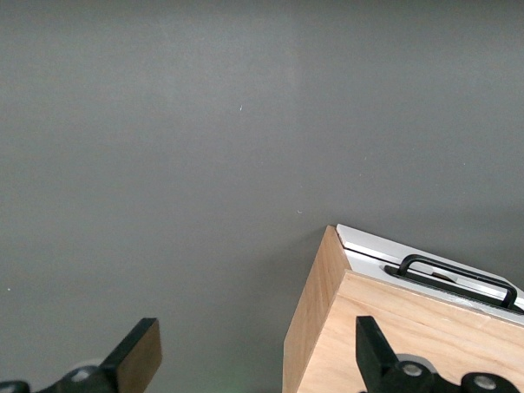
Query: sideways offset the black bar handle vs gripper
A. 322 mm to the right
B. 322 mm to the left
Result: A.
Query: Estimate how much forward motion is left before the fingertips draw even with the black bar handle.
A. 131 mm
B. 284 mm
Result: B.
